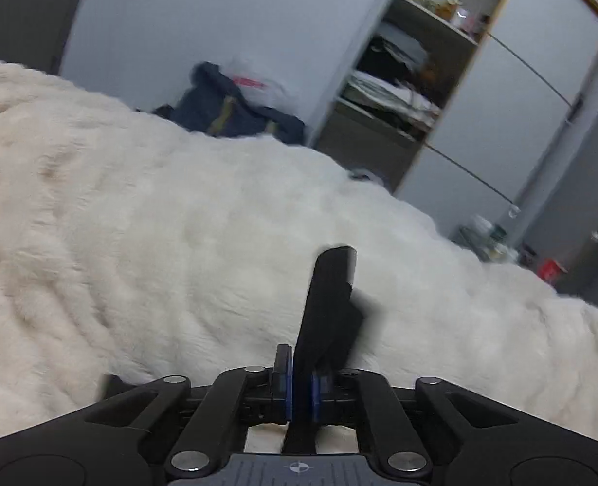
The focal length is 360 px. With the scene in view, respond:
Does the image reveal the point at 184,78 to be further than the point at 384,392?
Yes

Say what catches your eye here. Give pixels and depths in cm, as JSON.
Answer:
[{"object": "dark blue bag", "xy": [233, 106], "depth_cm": 150.7}, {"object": "black garment", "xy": [329, 308], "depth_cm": 11.3}, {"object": "cream fleece bed cover", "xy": [117, 215], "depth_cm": 30.6}, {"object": "open wardrobe", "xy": [408, 69], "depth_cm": 143.2}]

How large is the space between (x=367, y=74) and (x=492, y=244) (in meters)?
0.873

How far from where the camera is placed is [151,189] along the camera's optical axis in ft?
1.086

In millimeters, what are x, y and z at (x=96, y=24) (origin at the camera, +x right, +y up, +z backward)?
(-1118, 1248, -1551)

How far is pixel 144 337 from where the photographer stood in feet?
0.897

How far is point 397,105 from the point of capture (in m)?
1.435

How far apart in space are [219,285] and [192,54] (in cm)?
177.2

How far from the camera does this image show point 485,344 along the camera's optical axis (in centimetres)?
31.5

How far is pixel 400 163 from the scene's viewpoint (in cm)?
159.3

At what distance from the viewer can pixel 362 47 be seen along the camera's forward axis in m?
1.405

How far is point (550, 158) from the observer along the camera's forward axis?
140.7cm

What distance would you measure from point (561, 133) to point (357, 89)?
1006 mm

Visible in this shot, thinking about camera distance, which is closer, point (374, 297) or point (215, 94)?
point (374, 297)

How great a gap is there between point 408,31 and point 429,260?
1.511 metres

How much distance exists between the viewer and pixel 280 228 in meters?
0.323

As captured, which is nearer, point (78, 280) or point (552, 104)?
point (78, 280)

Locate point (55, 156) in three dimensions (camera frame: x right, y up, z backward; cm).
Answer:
(-26.5, 10.0, -33.0)
